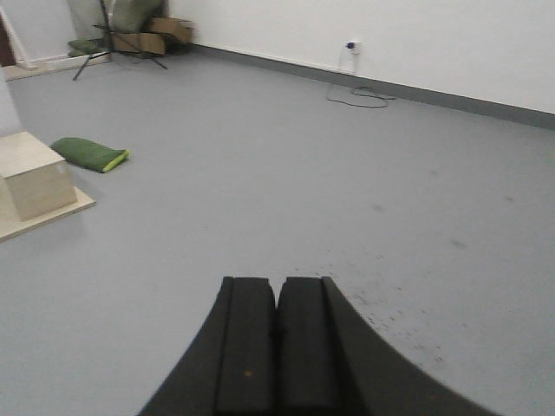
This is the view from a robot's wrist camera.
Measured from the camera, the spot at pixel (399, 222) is 1.80 m away.
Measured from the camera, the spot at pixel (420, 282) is 1.47 m away.
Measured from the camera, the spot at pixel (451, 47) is 2.89 m away.
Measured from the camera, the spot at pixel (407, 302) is 1.39 m away.
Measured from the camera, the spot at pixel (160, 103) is 3.27 m away.
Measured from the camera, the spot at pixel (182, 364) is 0.10 m away.
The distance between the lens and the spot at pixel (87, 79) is 3.95 m.
